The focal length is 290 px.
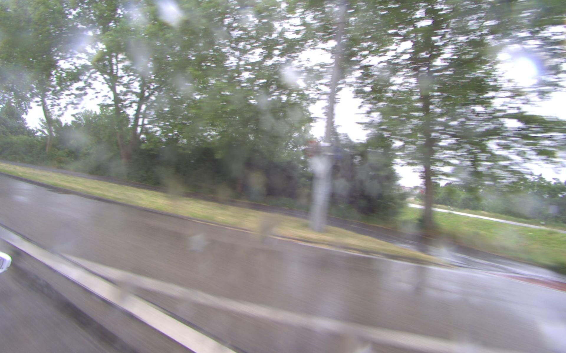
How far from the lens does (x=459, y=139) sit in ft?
46.5

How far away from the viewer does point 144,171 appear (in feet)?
74.1

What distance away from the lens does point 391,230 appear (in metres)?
14.0

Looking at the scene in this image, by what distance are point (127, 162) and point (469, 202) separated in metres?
76.0

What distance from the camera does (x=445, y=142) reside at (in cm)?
1302

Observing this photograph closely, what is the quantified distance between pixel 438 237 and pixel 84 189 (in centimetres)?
1626

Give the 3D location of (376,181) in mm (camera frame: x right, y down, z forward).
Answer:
(5962, -171, 18853)

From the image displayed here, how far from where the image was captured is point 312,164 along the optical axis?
69.6 ft

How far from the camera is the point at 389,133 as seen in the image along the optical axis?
35.4 ft

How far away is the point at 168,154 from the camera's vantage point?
23241 millimetres

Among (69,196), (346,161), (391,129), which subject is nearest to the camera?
(391,129)

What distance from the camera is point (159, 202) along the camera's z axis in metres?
12.3

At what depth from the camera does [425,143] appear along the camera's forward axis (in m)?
13.9

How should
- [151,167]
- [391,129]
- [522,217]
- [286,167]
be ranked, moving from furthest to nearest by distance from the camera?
[522,217]
[151,167]
[286,167]
[391,129]

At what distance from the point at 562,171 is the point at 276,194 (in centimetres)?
1474

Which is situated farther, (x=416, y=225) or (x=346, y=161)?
(x=346, y=161)

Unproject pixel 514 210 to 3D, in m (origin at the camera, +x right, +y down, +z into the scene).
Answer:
(50.10, 5.49, 63.28)

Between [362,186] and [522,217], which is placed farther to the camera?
[522,217]

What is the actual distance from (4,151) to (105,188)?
26.9 m

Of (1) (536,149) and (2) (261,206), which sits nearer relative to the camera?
(1) (536,149)

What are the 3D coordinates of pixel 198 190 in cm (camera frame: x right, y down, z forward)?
(-585, 41, 1990)

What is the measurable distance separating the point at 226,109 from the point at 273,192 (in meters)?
9.34

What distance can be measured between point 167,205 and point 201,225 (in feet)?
11.9
